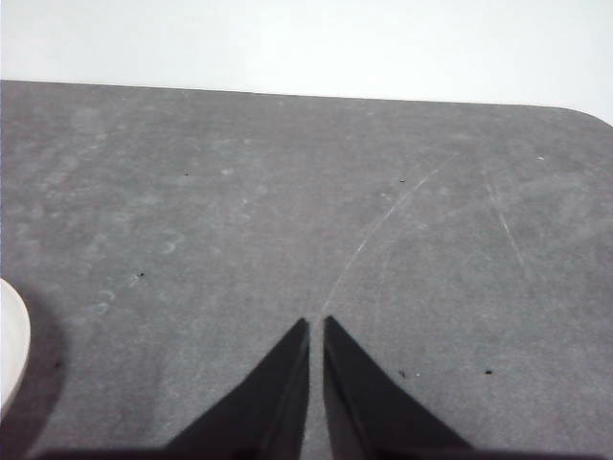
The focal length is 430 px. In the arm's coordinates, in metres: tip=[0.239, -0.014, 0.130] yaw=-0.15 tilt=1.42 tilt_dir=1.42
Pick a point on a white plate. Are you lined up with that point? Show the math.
White plate: pixel (13, 313)
Spot straight below the gripper: below the image
Error right in the image ≈ -0.173 m
Error up in the image ≈ 0.100 m
Image right, in the arm's axes = (cos(yaw), sin(yaw)) = (cos(-0.15), sin(-0.15)) = (0.989, -0.149)
Image up, in the arm's axes = (-sin(yaw), cos(yaw)) = (0.149, 0.989)
Move = error right * image right + error up * image up = -0.173 * (0.989, -0.149) + 0.100 * (0.149, 0.989) = (-0.156, 0.125) m
New position = tip + move = (0.239, -0.014) + (-0.156, 0.125) = (0.083, 0.111) m
Distance to move = sqrt((-0.156)^2 + 0.125^2) = 0.200 m
Lined up (within 0.02 m)? 0.200 >= 0.02, so no
